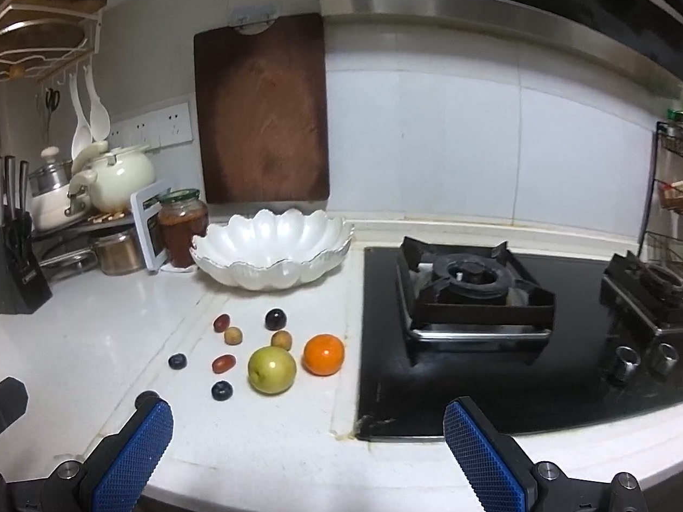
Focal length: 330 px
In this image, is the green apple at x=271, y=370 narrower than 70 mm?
Yes
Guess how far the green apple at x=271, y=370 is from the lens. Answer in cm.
Its depth is about 31.4 cm.
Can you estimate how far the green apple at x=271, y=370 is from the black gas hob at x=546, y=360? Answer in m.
That's roughly 0.325 m.
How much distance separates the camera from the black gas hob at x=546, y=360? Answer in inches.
12.8 in or so.
